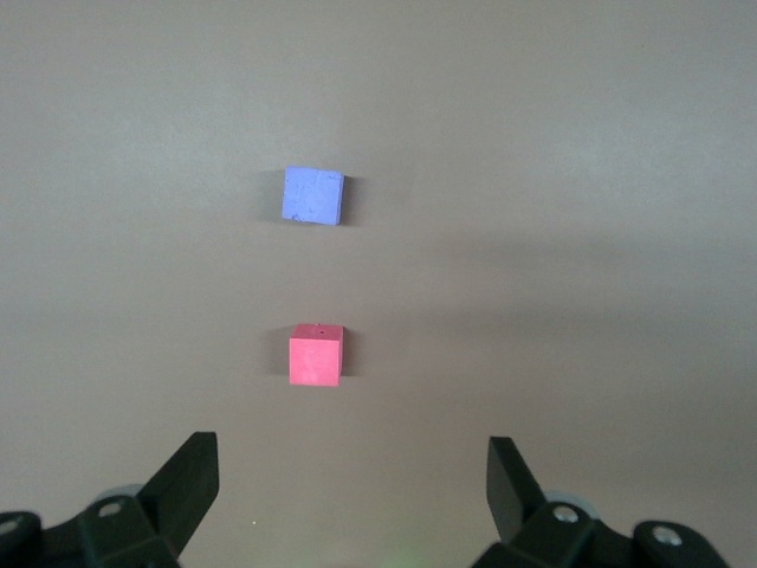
### For the gripper to distance itself from the purple-blue cube at pixel (311, 189), does it need to move left or right?
right

### In reach or out of reach: with a 73 centimetres straight-line reach from the fingertips, is the pink block at pixel (314, 342) within reach? Write 1 for yes and 0 for no.
1

### The pink block at pixel (314, 342) is the goal: which vertical direction on screen gets the purple-blue cube at pixel (311, 189) there?
down

